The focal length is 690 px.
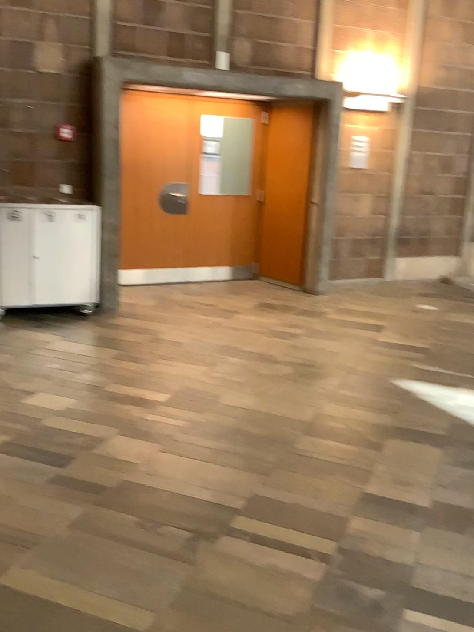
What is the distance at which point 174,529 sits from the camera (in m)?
2.86

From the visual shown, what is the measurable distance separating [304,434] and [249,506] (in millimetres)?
892

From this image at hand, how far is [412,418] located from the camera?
4208 mm

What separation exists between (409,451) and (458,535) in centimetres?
81

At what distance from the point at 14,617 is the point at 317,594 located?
1049 millimetres

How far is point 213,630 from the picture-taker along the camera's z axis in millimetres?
2288

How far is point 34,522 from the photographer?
285cm

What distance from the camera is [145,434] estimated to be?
3.79m

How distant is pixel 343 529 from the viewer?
116 inches

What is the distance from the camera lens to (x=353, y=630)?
233 centimetres

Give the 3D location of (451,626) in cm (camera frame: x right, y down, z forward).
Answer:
(73, 106, 238)

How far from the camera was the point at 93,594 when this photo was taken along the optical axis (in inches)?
95.4

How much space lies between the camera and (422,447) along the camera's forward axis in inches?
150

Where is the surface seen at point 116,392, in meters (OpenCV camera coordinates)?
(-0.77, 0.48, 4.40)

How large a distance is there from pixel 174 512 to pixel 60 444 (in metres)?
0.91

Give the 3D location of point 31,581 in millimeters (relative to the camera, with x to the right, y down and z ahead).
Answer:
(-734, 945, 2473)
